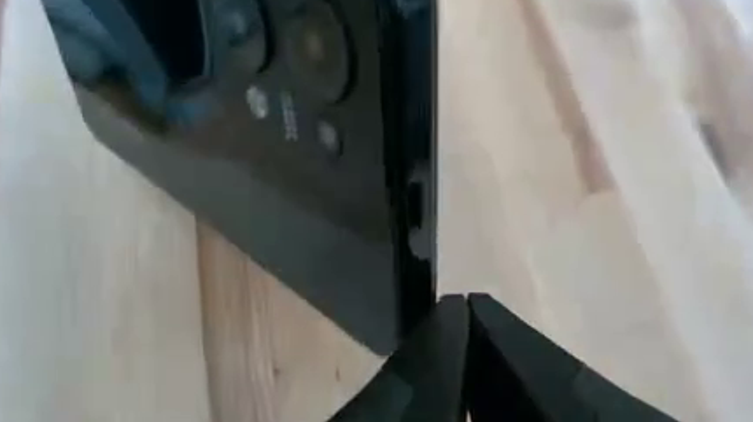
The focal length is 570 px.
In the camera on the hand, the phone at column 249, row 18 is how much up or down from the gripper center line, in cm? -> 5.4 centimeters up
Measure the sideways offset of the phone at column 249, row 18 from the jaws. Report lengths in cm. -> 3.7 centimeters left
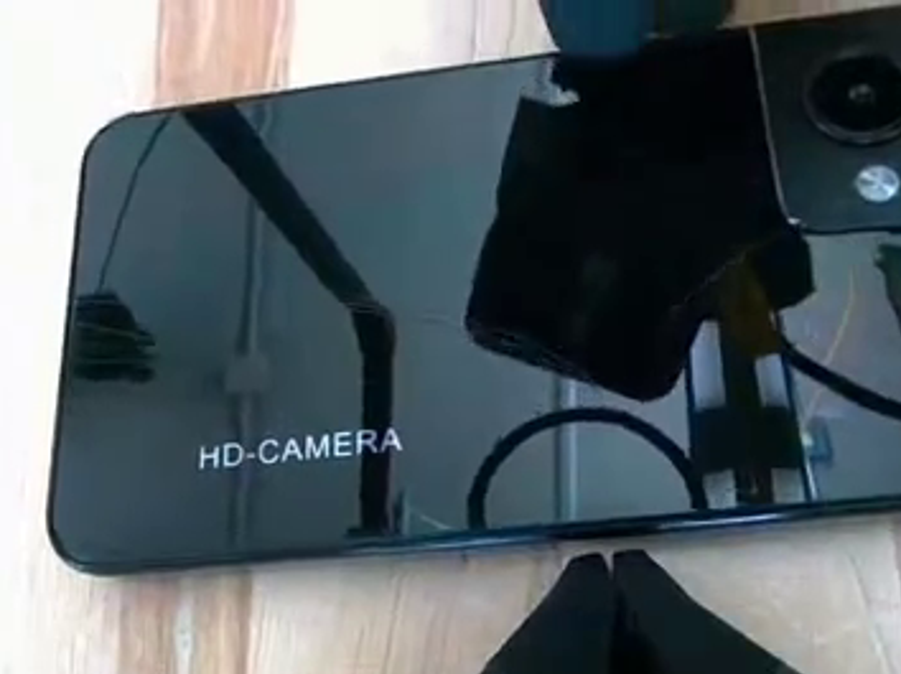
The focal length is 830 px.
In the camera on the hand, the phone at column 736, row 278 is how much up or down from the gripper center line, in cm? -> 3.8 centimeters up
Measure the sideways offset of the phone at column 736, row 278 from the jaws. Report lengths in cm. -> 1.9 centimeters right
